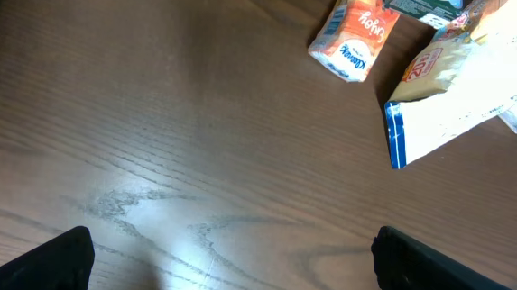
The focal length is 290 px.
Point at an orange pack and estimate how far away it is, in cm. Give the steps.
Location: (347, 44)
Endpoints: (329, 15), (382, 45)
Size in pixels = sqrt((382 - 329)^2 + (45 - 15)^2) = 61 px
True size ≈ 5.3 cm
Distance = focal length * true size / size in pixels = 290 * 5.3 / 61 = 25.2 cm
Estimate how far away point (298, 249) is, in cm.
30.8
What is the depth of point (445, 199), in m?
0.325
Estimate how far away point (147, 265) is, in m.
0.286
